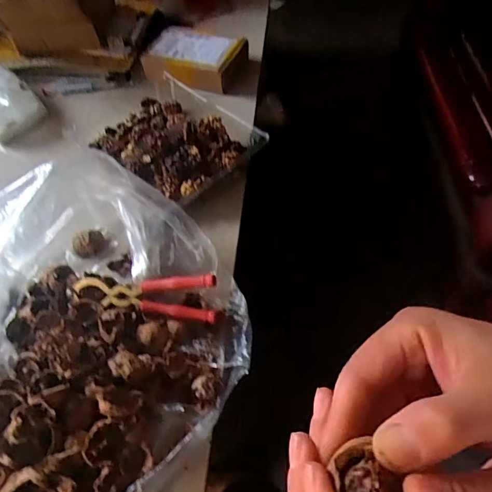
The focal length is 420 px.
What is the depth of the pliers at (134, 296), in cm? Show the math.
Edges: (72, 287), (216, 283)
Physical size across the view ~ 15.1 cm
Size in pixels = sqrt((216 - 72)**2 + (287 - 283)**2) = 144 px
Depth = focal length * physical size / size in pixels = 420 * 15.1 / 144 = 44.0 cm
